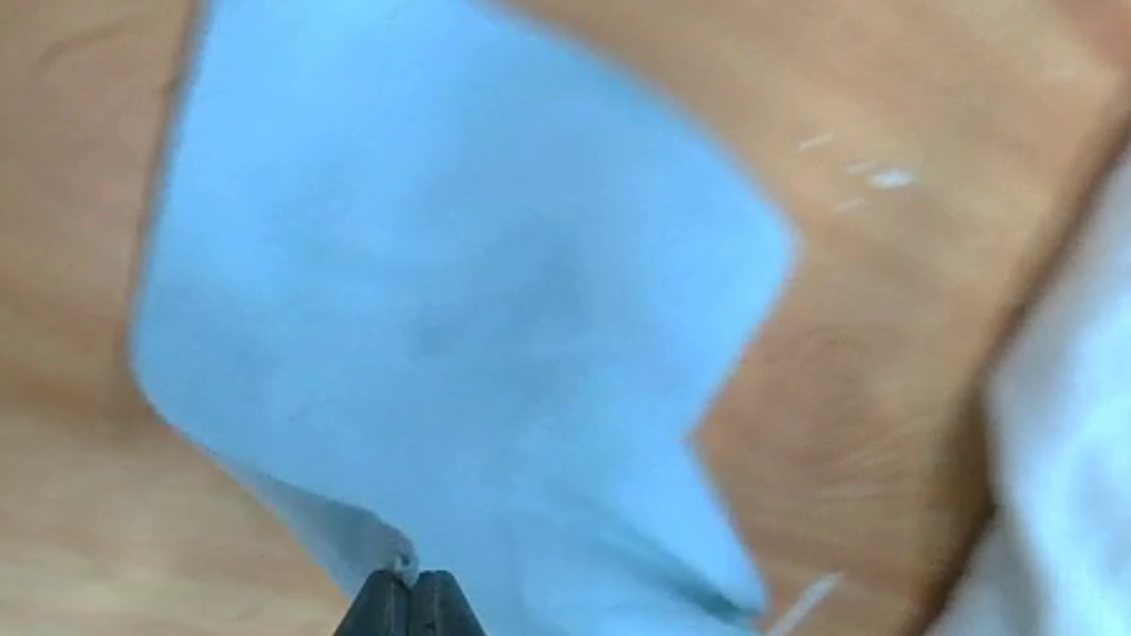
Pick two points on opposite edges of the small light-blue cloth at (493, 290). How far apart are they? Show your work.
Physical size ~ 10.0 cm
Endpoints: (326, 565), (625, 73)
Size in the image = sqrt((625 - 326)**2 + (565 - 73)**2) = 576 px
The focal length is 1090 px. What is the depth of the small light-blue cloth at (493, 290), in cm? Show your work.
Distance = focal length * physical size / size in the image = 1090 * 10.0 / 576 = 18.9 cm
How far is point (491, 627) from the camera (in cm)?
21.1
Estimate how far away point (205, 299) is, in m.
0.168
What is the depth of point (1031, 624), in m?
0.272
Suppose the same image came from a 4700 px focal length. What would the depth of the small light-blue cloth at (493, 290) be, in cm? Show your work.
Distance = focal length * physical size / size in the image = 4700 * 10.0 / 576 = 81.6 cm
